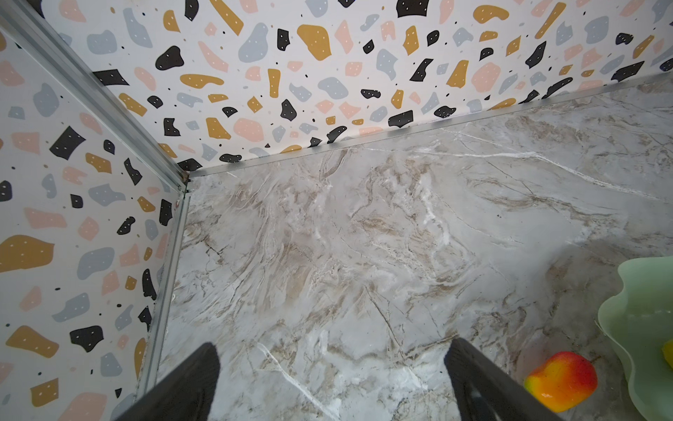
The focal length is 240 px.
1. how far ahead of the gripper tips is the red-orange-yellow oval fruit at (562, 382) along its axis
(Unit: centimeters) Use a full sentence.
The forward offset of the red-orange-yellow oval fruit at (562, 382) from the gripper's fingertips along the gripper's pointing direction is 9.3 centimeters.
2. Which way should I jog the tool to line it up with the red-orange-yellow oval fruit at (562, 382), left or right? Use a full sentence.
The lateral correction needed for the red-orange-yellow oval fruit at (562, 382) is to the right.
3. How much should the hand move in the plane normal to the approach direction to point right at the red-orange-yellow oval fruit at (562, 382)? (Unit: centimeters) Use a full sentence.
The sideways and vertical offset from the gripper's axis to the red-orange-yellow oval fruit at (562, 382) is 25.4 centimeters right and 17.7 centimeters down.
